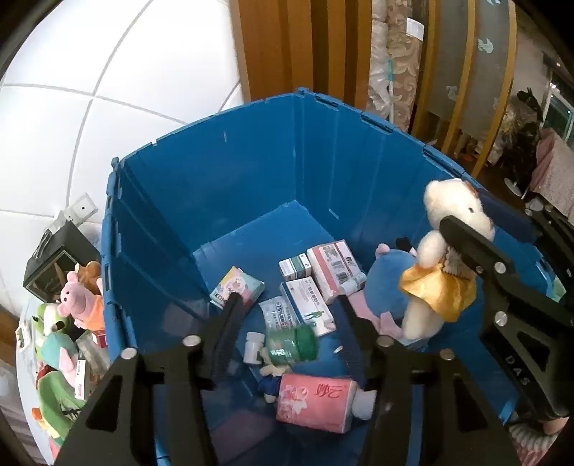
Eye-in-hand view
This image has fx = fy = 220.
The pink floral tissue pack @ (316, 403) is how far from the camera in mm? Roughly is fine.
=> 246 millimetres
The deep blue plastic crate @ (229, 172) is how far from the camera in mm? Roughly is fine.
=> 402 millimetres
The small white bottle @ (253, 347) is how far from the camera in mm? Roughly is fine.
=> 325 millimetres
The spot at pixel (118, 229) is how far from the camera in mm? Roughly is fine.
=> 177 millimetres
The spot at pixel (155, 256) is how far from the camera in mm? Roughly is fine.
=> 249 millimetres
